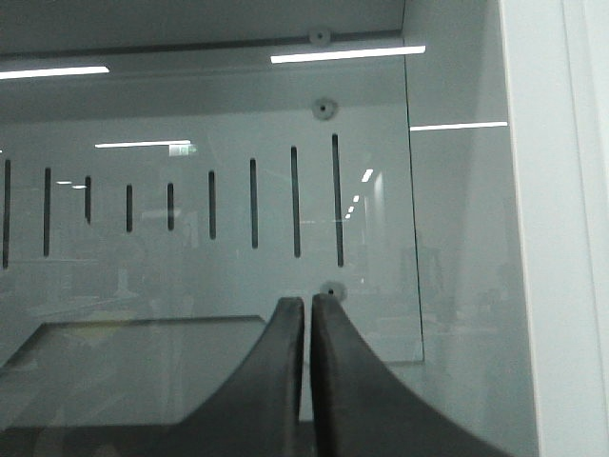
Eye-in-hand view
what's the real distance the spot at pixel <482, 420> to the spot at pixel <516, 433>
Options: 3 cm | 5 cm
5 cm
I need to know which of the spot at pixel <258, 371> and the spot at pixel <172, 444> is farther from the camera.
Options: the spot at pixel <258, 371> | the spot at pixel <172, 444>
the spot at pixel <258, 371>
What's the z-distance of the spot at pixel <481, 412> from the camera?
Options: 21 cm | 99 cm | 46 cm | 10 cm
21 cm
